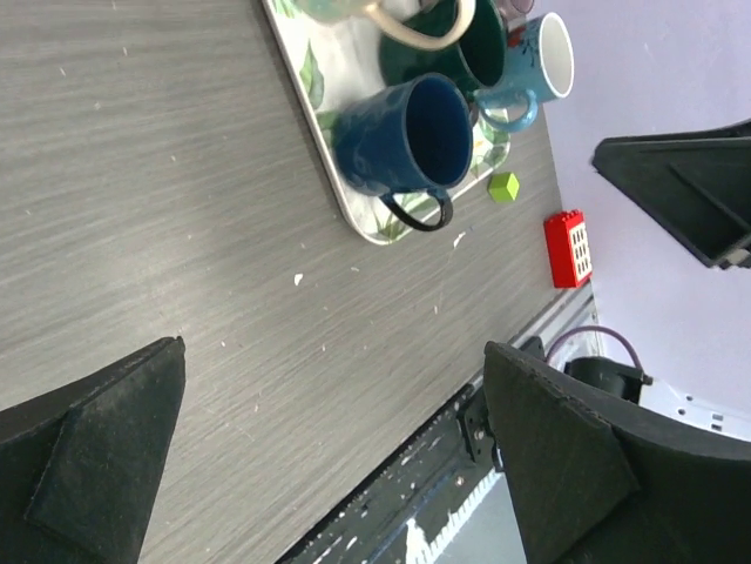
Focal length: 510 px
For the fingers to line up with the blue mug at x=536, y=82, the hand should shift 192 mm right.
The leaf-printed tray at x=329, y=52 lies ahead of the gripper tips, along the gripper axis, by 343 mm.
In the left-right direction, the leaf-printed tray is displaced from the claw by 8 mm left.
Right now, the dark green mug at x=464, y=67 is 346 mm from the gripper tips.
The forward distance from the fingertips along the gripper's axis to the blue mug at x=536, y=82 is 381 mm.
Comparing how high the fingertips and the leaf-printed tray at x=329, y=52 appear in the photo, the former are lower.
